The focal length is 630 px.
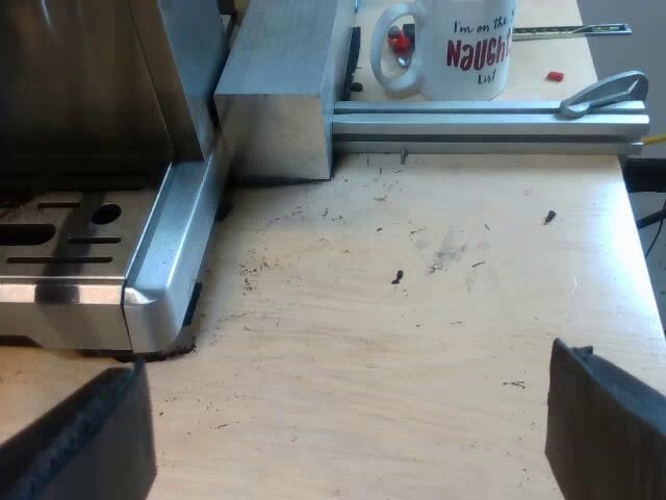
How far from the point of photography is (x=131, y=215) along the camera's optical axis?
0.391 metres

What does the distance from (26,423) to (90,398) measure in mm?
331

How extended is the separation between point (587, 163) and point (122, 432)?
0.463 m

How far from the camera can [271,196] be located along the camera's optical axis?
1.601 ft

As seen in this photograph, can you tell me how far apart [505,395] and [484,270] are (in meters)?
0.094

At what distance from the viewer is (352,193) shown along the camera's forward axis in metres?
0.484

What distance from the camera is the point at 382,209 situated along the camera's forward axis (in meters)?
0.469

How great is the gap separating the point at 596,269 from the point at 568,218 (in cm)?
4.9

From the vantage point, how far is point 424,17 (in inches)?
19.67

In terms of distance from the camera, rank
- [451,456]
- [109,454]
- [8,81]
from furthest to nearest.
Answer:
[8,81], [451,456], [109,454]

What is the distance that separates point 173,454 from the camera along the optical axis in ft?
1.149

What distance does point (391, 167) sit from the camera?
1.641 feet

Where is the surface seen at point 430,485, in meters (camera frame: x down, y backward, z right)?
(0.115, -0.327, 0.045)

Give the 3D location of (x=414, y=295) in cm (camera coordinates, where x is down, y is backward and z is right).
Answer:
(2.2, -41.2, 4.7)

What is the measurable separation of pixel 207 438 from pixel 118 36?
23.6 cm

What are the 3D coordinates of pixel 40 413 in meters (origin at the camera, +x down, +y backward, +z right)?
(0.088, -0.374, -0.176)

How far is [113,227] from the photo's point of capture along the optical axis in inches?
15.11

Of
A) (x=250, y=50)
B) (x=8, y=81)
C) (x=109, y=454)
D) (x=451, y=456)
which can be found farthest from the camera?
(x=250, y=50)

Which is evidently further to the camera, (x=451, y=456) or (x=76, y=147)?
(x=76, y=147)

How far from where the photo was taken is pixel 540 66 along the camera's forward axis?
1.897 feet

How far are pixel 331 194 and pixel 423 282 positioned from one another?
0.365 feet

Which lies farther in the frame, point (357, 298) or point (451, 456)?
point (357, 298)
